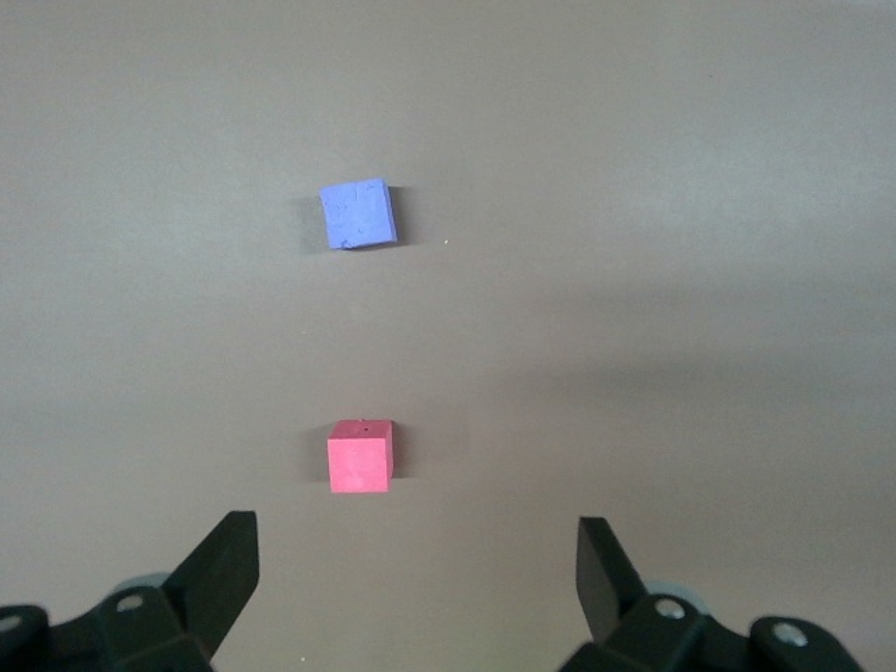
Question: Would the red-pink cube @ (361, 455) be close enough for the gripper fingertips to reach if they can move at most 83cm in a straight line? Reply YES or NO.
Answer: YES

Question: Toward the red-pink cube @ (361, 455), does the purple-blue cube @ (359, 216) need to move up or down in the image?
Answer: down

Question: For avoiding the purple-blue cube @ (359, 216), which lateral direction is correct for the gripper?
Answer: right

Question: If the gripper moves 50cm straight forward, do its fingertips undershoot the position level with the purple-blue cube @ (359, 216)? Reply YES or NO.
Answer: NO

